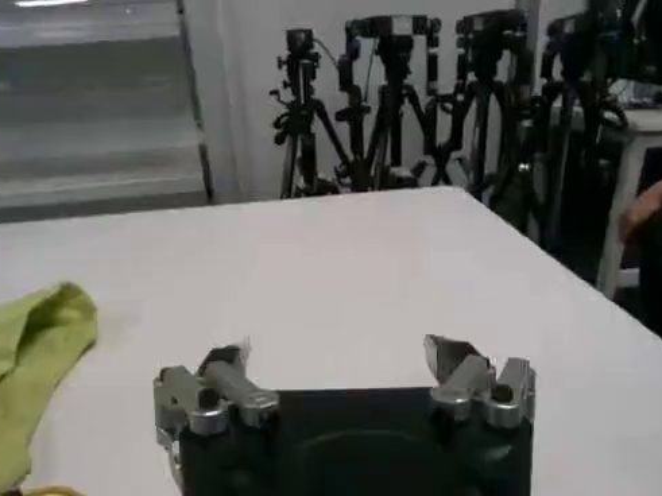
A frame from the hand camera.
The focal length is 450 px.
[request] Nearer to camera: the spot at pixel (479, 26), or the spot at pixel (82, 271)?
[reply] The spot at pixel (82, 271)
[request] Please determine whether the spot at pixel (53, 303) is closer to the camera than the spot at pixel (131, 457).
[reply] No
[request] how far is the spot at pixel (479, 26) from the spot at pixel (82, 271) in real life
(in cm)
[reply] 117.1 centimetres
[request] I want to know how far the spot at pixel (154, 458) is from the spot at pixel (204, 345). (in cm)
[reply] 11.5 centimetres
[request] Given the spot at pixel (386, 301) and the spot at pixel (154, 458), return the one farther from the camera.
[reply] The spot at pixel (386, 301)
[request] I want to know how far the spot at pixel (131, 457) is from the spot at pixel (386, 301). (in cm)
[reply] 24.1 centimetres
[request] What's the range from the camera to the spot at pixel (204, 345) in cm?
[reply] 36.8 centimetres
